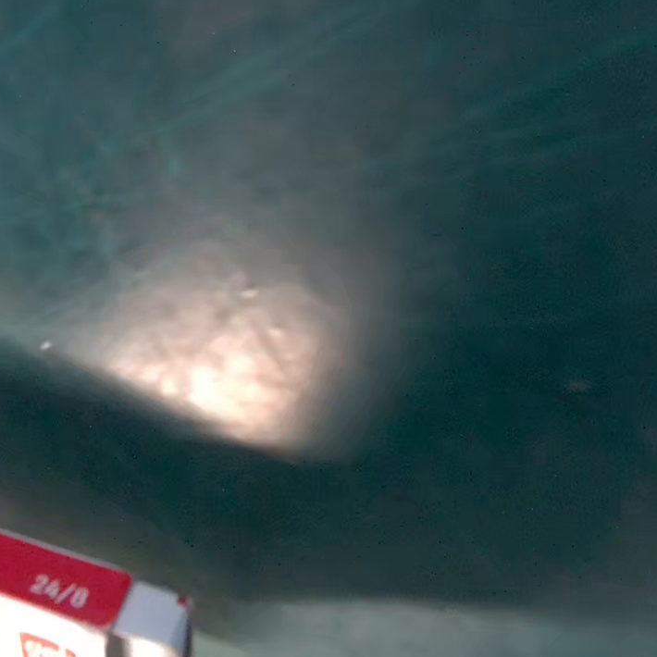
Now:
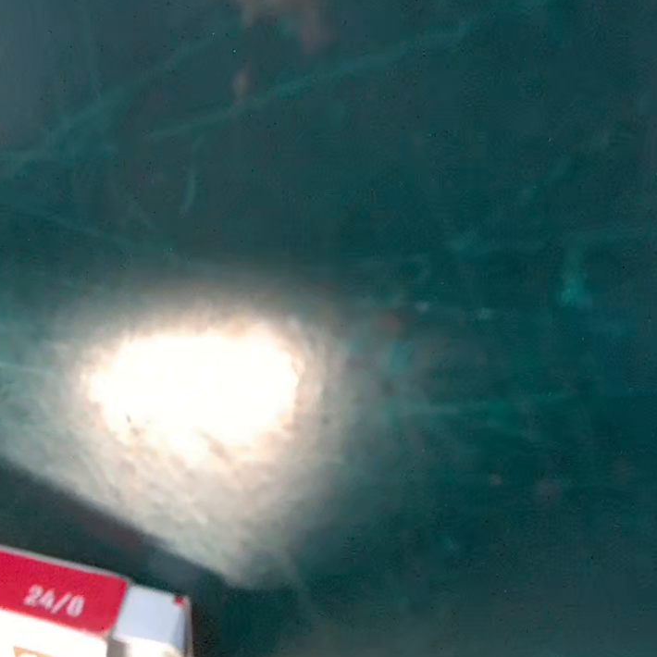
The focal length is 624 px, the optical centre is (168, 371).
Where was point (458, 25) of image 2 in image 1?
[52, 4]
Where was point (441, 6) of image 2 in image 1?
out of view
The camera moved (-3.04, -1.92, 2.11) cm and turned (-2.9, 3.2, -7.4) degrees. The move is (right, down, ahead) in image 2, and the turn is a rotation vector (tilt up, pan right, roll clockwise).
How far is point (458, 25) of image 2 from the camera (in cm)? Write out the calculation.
Match in image 1: (52, 4)
Lens distortion: small, but non-square pixels can throw off triangulation
Depth: about 4.2 cm
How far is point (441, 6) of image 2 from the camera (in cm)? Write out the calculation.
Match in image 1: out of view, so can't triangulate
Depth: about 4.2 cm
